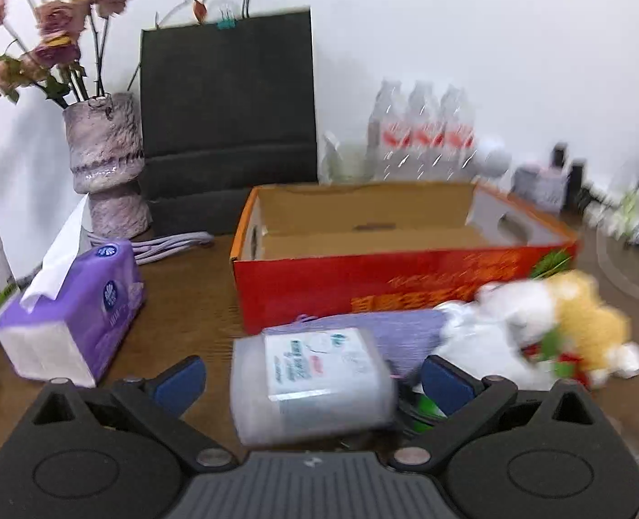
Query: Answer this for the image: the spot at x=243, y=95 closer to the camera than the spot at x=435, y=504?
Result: no
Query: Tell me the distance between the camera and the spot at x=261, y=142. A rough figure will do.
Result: About 45 cm from the camera.
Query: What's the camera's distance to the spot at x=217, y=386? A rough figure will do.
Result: It's about 22 cm away.
